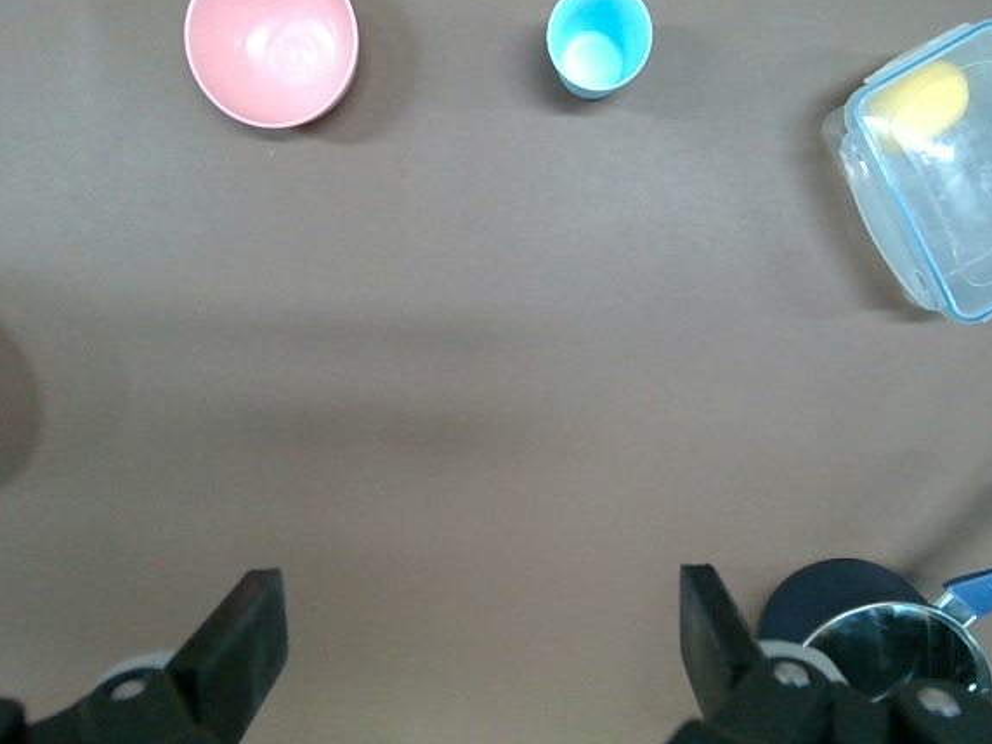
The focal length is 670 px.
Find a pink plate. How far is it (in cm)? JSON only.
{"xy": [269, 33], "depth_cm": 55.7}
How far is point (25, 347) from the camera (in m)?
0.608
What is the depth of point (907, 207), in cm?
51.8
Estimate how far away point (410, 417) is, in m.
0.609
